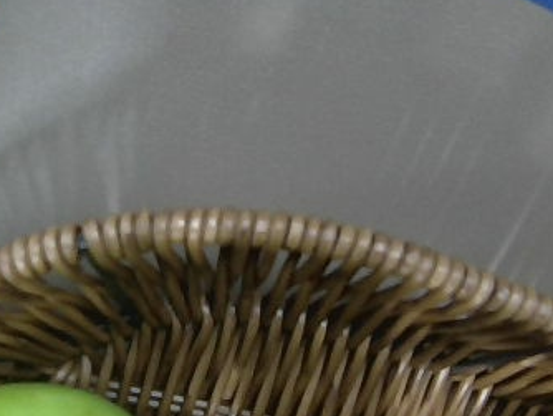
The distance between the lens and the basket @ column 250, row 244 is 147 mm.
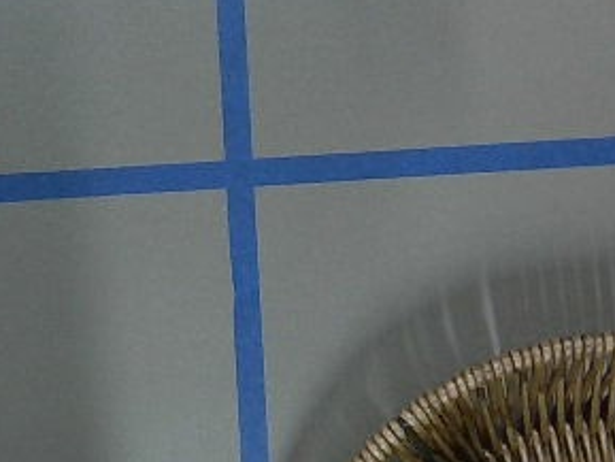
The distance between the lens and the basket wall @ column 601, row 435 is 353 mm.
